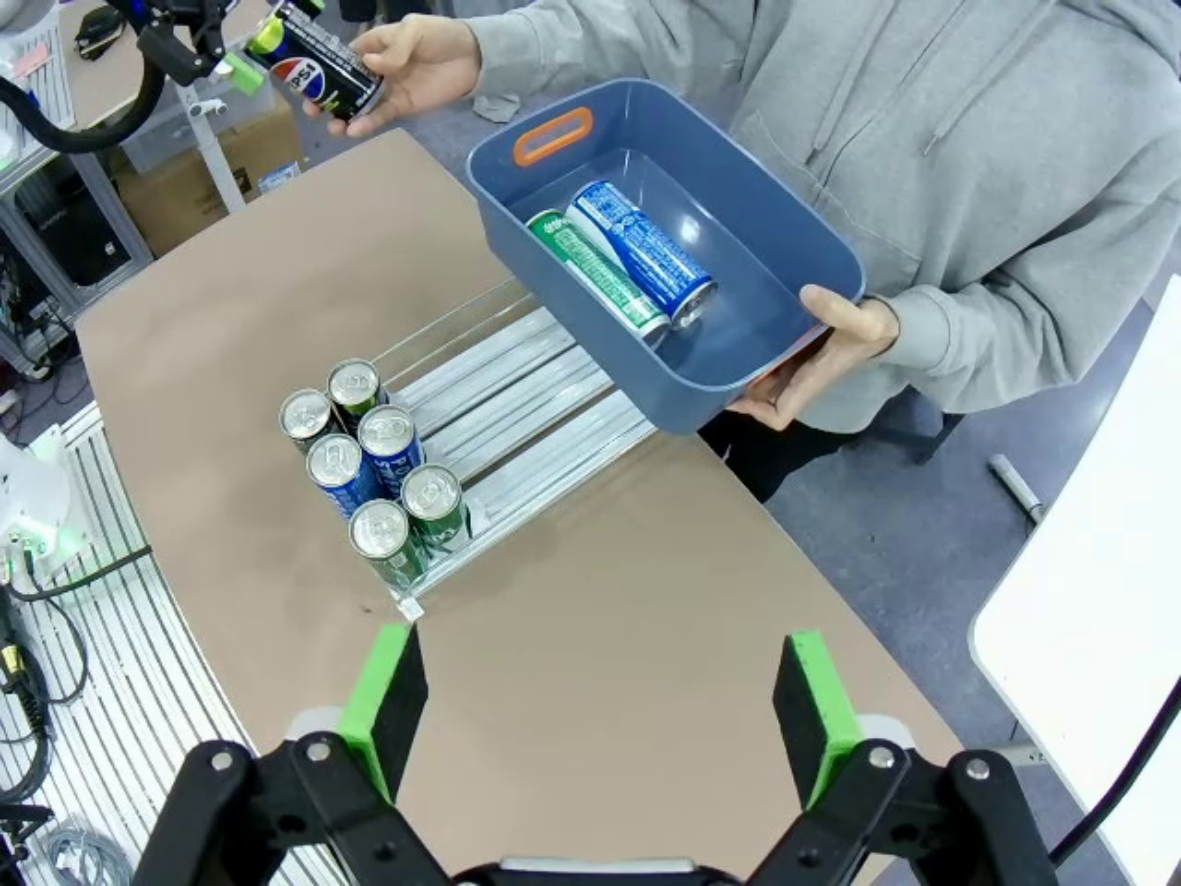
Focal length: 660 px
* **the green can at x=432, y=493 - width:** 4.9 cm
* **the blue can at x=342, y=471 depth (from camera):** 55.6 cm
